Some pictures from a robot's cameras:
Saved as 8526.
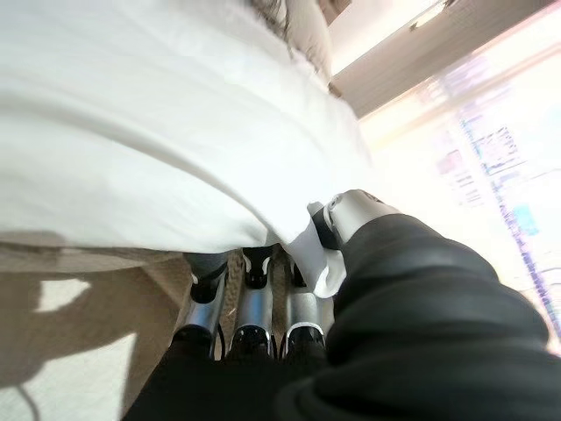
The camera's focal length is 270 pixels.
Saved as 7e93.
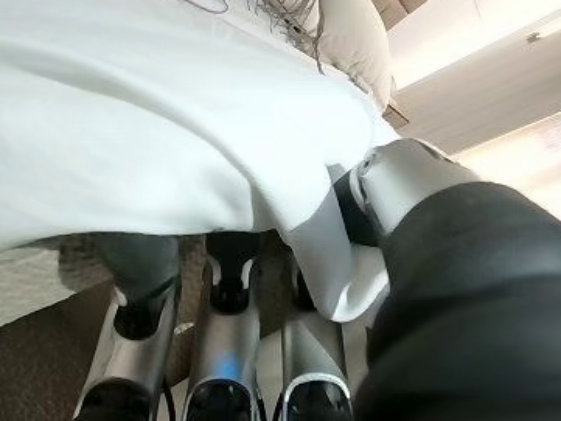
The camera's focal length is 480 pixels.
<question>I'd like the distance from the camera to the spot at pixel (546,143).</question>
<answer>Roughly 2.62 m.</answer>
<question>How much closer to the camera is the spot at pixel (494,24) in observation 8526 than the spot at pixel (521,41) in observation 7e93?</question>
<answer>0.48 m.</answer>
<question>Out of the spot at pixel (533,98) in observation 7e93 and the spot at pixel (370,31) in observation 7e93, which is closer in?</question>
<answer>The spot at pixel (370,31) in observation 7e93.</answer>
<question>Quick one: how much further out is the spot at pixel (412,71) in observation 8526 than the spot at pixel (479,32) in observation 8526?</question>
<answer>Roughly 0.34 m.</answer>
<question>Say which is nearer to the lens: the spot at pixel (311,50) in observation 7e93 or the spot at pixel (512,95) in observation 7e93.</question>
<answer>The spot at pixel (311,50) in observation 7e93.</answer>
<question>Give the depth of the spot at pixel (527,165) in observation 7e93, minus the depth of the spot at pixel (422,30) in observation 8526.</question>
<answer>0.44 m.</answer>
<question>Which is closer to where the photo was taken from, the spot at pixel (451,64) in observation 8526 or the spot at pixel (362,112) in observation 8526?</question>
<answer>The spot at pixel (451,64) in observation 8526.</answer>
